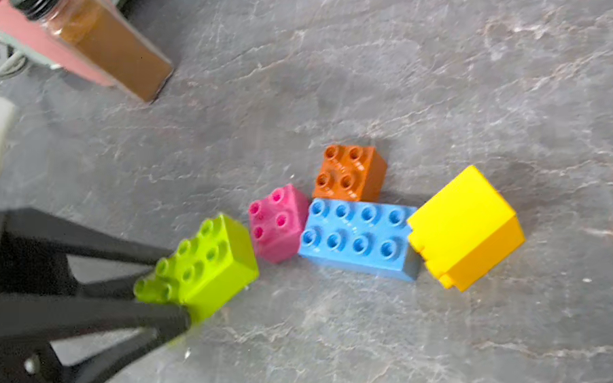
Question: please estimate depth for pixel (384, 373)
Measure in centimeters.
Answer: It's roughly 21.6 centimeters from the lens.

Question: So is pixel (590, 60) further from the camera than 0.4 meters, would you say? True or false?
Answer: False.

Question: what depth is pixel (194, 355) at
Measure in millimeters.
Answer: That's 288 millimeters.

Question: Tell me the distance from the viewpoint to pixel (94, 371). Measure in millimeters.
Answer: Close to 232 millimeters.

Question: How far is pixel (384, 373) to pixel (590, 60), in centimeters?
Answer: My estimate is 18.4 centimeters.

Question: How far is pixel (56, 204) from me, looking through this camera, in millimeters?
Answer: It's roughly 444 millimeters from the lens.

